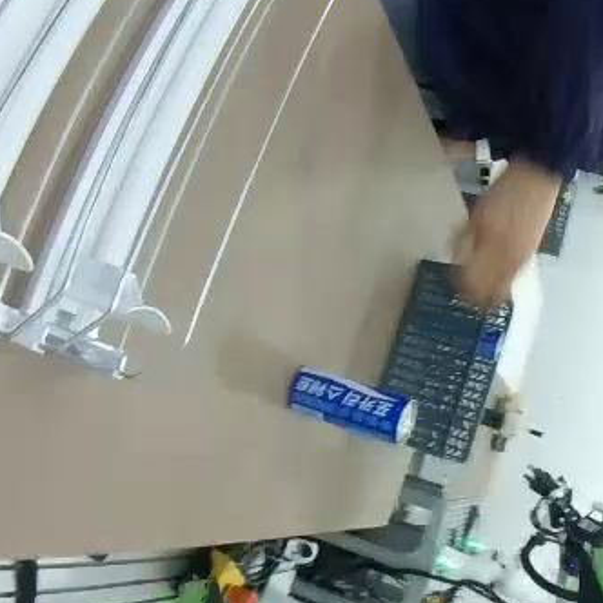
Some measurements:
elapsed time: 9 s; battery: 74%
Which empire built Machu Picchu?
The Inca Empire
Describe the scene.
A tilted view shows a tan tabletop with a blue can lying next to a dark, slatted basket, and a person's blurred hand reaching toward the basket. White gripper parts fill the upper left, and cables and other equipment are visible beyond the table.
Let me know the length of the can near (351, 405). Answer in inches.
Approximately 5.4 inches.
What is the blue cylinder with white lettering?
It is a drink can lying on its side.
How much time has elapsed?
9 seconds have elapsed.
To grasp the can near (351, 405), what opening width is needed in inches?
2.0 inches, roughly.
